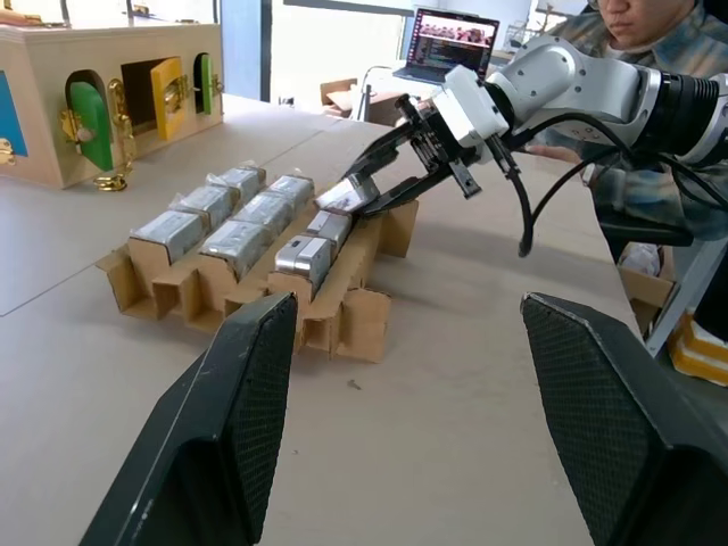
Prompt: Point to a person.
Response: 643,30

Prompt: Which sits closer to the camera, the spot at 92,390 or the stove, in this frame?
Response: Stove not visible.

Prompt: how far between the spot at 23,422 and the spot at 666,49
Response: 113.6 cm.

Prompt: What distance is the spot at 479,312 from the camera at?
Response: 31.8 cm.

